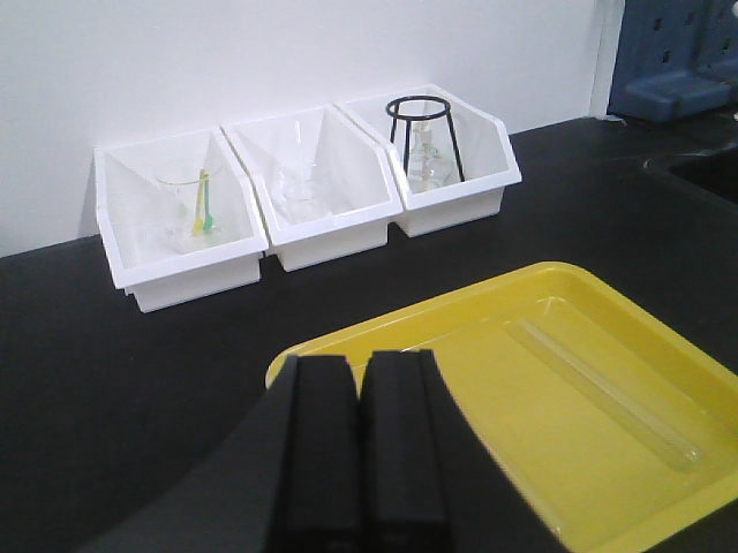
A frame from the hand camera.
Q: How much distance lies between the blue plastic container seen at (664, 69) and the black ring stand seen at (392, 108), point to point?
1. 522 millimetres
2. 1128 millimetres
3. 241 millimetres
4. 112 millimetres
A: 1
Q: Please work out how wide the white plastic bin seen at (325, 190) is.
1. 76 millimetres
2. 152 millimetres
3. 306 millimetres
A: 2
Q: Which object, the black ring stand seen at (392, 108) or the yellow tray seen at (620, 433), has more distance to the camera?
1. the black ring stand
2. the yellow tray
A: 1
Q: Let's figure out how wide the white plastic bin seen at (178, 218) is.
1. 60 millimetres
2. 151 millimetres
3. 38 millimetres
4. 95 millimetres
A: 2
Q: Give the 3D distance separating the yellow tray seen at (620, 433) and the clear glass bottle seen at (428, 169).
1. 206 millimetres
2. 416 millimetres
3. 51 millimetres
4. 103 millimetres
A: 2
